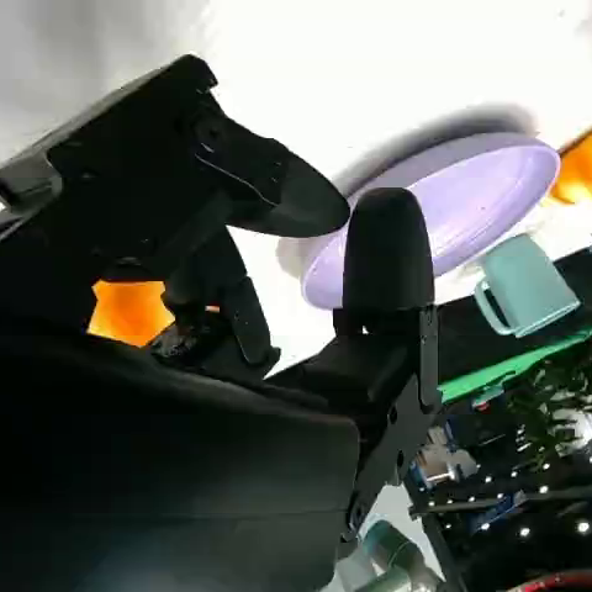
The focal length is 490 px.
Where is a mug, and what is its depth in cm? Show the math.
Position in the image: (533, 296)
Edge pixels: (484, 314), (553, 265)
Span in the image = √((553 - 484)² + (314 - 265)²) = 85 px
True span ≈ 9.3 cm
Depth = focal length · true span / span in the image = 490 · 9.3 / 85 = 53.6 cm
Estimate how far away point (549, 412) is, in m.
3.911
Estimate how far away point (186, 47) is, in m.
0.153
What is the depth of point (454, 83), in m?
0.233
